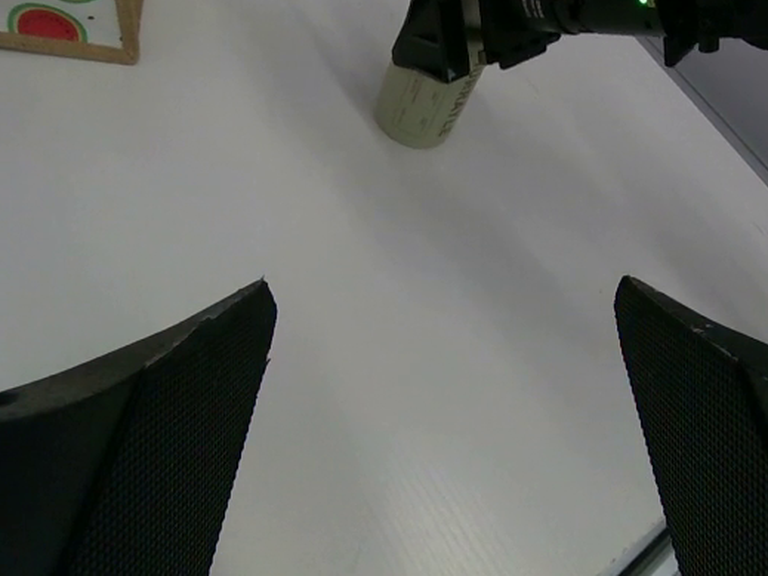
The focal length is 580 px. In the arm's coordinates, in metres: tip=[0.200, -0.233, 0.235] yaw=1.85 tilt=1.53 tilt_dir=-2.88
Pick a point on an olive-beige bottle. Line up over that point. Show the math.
Olive-beige bottle: pixel (425, 105)
Where the gripper would land: (309, 490)
Error right in the picture: about 0.041 m
Error up in the picture: about 0.268 m
Picture right, in the arm's axes = (cos(yaw), sin(yaw)) = (cos(1.85), sin(1.85)) = (-0.276, 0.961)
Picture up, in the arm's axes = (-sin(yaw), cos(yaw)) = (-0.961, -0.276)
Move = error right * picture right + error up * picture up = 0.041 * (-0.276, 0.961) + 0.268 * (-0.961, -0.276) = (-0.269, -0.035) m
Goal = tip + move = (0.200, -0.233) + (-0.269, -0.035) = (-0.069, -0.268) m
Length of the move = sqrt((-0.269)^2 + (-0.035)^2) = 0.271 m
Lined up before the move (within 0.02 m)? 0.271 >= 0.02, so no
